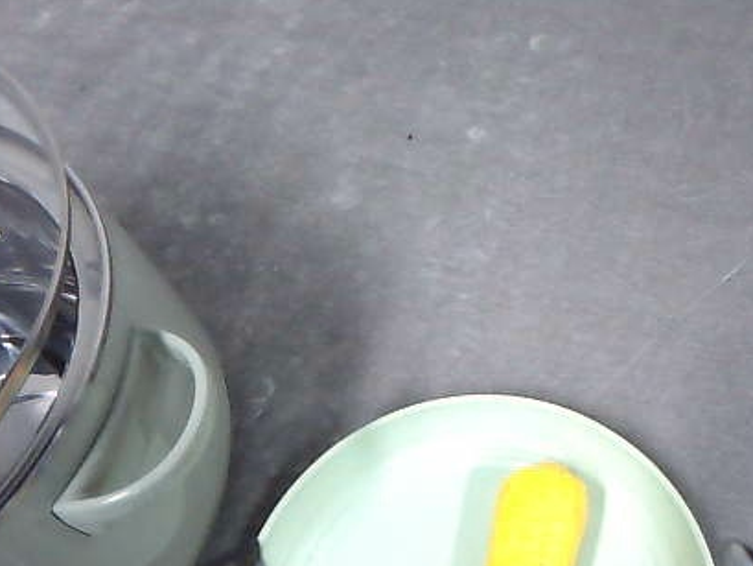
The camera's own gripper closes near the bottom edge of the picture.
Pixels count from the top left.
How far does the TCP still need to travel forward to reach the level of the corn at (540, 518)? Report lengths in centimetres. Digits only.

18.3

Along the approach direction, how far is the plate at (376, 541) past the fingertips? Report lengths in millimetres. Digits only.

213

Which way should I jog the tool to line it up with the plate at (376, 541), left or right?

left

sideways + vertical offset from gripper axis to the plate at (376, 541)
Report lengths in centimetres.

left: 5.3 and down: 12.3

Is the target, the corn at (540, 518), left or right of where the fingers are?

right

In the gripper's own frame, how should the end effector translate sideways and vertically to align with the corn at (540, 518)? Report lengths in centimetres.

right: 1.9 and down: 9.5

